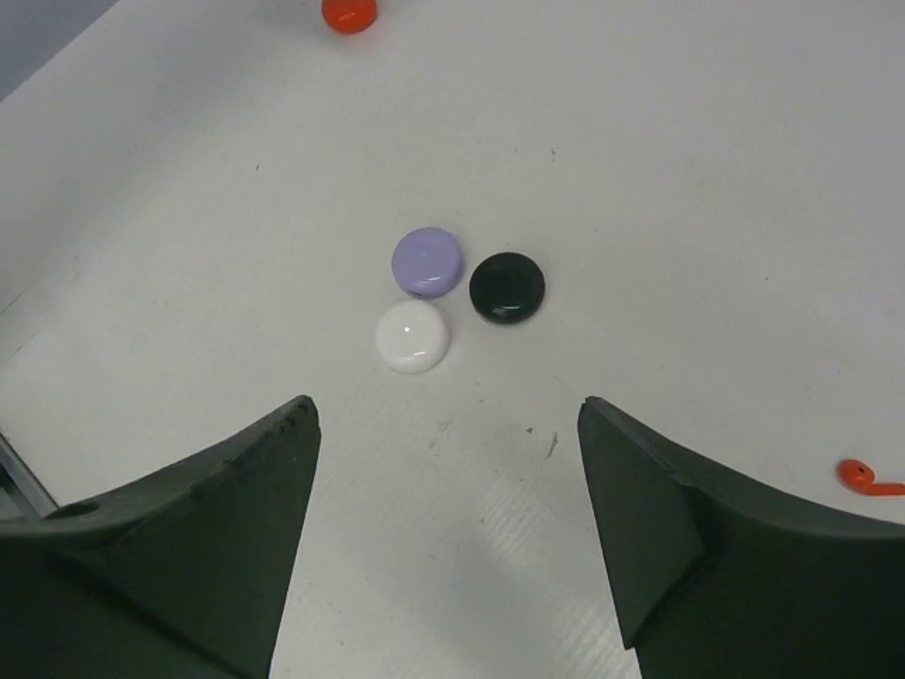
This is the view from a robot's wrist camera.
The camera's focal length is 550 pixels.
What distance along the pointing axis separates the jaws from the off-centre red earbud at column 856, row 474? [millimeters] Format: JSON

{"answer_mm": 51}

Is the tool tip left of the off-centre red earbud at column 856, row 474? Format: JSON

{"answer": true}

